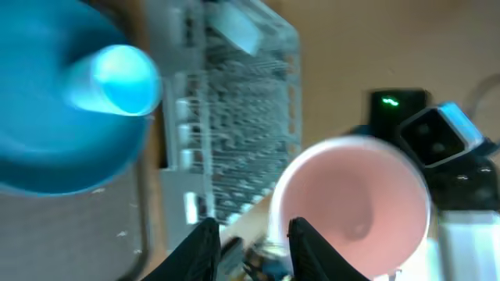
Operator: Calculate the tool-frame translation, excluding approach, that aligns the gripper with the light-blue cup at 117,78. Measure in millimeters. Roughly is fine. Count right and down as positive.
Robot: (-153, -10)
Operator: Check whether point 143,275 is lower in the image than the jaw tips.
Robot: yes
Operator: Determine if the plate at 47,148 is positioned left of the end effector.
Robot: yes
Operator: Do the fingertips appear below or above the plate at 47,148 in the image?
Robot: below
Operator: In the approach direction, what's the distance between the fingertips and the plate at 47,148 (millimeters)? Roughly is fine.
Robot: 175
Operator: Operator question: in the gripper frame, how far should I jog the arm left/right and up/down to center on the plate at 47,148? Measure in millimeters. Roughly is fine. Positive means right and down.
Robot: (-227, 58)
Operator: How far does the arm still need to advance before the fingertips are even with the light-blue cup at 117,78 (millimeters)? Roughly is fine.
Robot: 218
